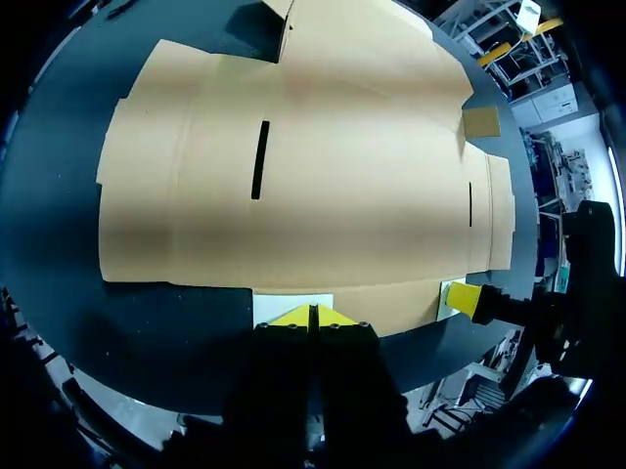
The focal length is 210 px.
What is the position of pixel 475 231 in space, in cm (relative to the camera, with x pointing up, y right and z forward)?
(-0.2, 16.3, 16.3)

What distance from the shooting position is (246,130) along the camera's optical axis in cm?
10.4

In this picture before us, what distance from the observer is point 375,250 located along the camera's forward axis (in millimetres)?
124

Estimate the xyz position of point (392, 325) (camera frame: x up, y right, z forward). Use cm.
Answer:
(-6.7, 5.4, 12.5)

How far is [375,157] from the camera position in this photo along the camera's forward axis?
129 mm

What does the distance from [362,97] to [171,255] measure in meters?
0.16

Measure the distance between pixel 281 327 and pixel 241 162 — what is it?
0.279ft

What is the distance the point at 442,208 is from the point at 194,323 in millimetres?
193

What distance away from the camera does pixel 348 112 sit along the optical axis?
0.411 feet

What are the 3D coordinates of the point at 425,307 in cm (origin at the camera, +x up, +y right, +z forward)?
(-6.0, 8.6, 13.5)

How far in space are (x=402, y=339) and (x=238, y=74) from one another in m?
0.22

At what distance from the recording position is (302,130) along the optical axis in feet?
0.38

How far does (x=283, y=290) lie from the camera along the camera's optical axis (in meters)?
0.10

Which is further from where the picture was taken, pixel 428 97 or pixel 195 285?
pixel 428 97

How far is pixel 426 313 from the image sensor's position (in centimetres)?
13.6

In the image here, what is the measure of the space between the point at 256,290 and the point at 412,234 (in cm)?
10.8

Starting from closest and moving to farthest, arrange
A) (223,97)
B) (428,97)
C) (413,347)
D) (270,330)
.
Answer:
(270,330)
(223,97)
(413,347)
(428,97)

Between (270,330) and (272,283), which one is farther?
(272,283)

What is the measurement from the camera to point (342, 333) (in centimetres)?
7.9

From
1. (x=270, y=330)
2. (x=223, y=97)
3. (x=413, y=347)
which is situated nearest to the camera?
(x=270, y=330)

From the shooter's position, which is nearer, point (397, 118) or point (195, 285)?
point (195, 285)

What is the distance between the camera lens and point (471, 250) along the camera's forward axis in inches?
6.23

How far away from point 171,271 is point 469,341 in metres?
0.28
